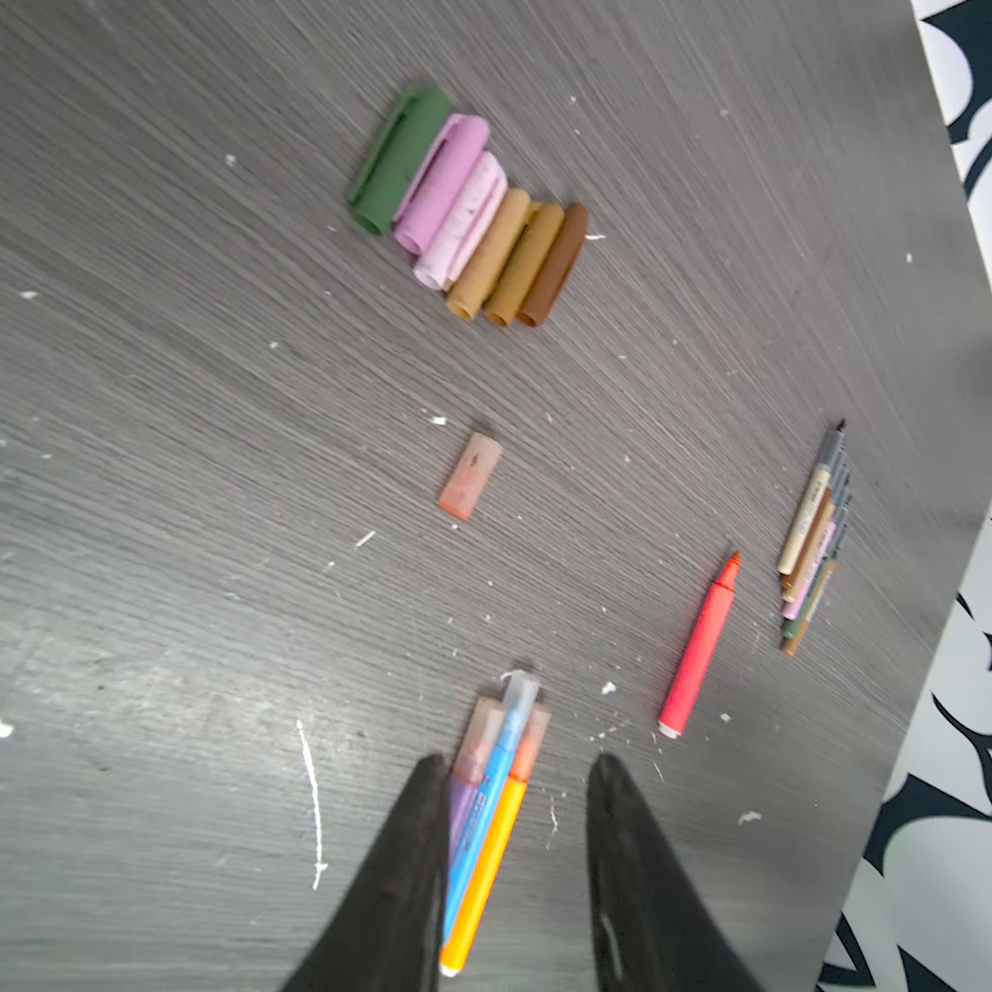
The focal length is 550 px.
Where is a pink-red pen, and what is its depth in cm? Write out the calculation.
Pixel: (698, 646)
Edges: (667, 735), (737, 552)
Apparent size = √((737 − 667)² + (735 − 552)²) = 196 px
True size ≈ 12.2 cm
Distance from the camera = focal length × true size ÷ apparent size = 550 × 12.2 ÷ 196 = 34.2 cm
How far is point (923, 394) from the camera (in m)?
0.530
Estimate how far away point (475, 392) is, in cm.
25.4
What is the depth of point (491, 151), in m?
0.240
